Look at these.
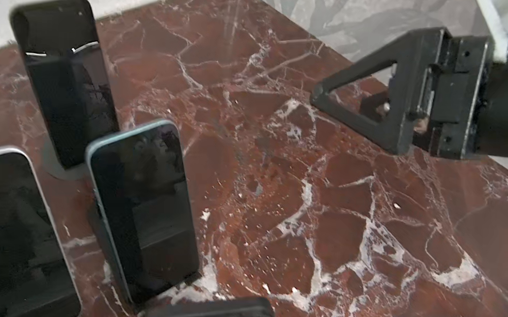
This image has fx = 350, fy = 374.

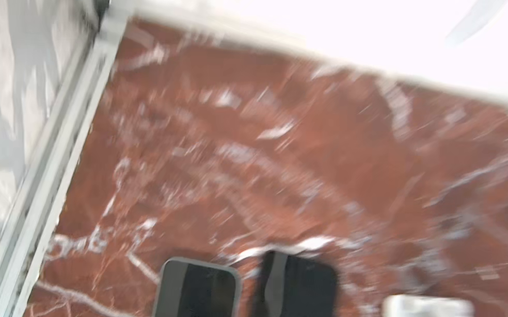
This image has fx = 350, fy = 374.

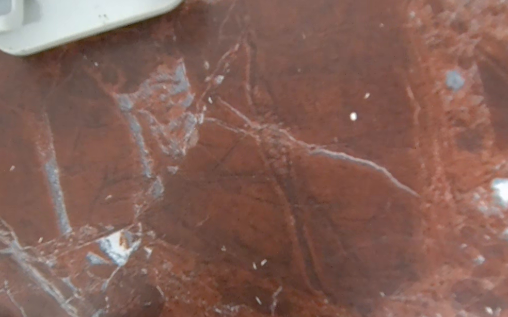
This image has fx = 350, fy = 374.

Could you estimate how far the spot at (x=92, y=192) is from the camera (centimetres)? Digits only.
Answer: 10.2
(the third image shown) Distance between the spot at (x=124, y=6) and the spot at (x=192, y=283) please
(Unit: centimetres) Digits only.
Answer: 7.7
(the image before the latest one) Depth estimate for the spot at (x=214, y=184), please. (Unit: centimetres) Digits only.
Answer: 33.7
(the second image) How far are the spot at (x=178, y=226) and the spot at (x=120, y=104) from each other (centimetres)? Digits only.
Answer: 13.4
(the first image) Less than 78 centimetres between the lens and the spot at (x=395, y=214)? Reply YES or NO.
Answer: YES
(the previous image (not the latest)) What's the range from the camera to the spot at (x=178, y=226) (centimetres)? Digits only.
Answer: 32.1
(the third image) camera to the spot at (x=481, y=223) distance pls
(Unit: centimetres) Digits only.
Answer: 10.1
